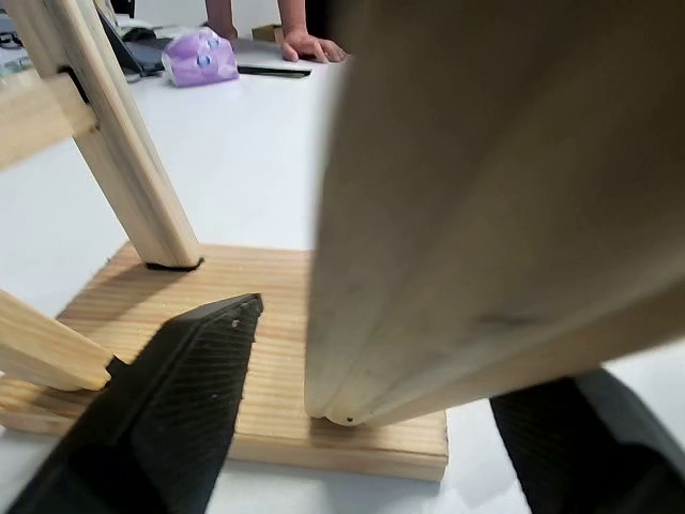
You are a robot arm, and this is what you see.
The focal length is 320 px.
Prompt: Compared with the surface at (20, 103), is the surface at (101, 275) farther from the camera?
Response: Yes.

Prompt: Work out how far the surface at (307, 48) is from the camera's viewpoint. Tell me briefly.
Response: Maybe 0.756 metres.

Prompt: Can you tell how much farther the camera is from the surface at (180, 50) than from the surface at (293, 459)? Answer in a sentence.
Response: My estimate is 0.443 metres.

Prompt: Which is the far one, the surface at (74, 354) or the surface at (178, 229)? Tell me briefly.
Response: The surface at (178, 229), I'd say.

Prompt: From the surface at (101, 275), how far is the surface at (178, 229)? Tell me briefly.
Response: Straight line: 0.067 metres.

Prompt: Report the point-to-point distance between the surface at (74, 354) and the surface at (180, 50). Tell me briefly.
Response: ~0.669 metres

